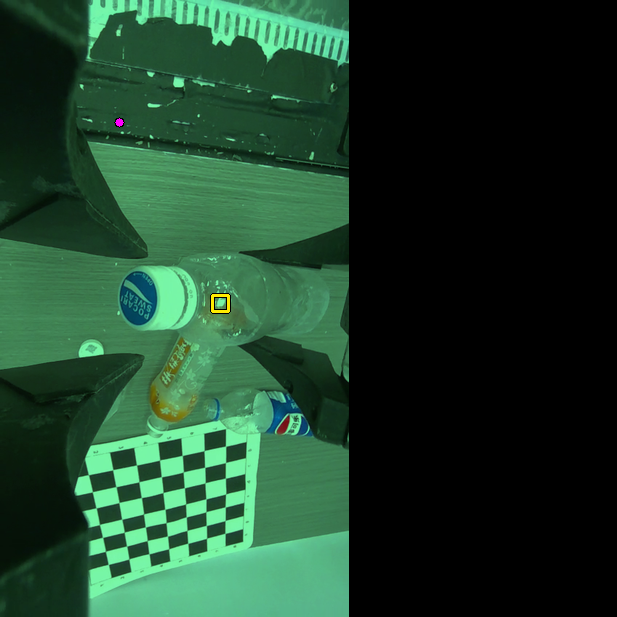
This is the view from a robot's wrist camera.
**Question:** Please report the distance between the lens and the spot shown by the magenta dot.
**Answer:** The spot shown by the magenta dot sits 32.3 centimetres from the camera.

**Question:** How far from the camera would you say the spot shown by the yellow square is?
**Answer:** Looking through the camera, the spot shown by the yellow square is about 16.7 centimetres away.

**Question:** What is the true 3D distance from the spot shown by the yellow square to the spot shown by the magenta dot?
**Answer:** Going straight from the spot shown by the yellow square to the spot shown by the magenta dot covers 25.8 centimetres.

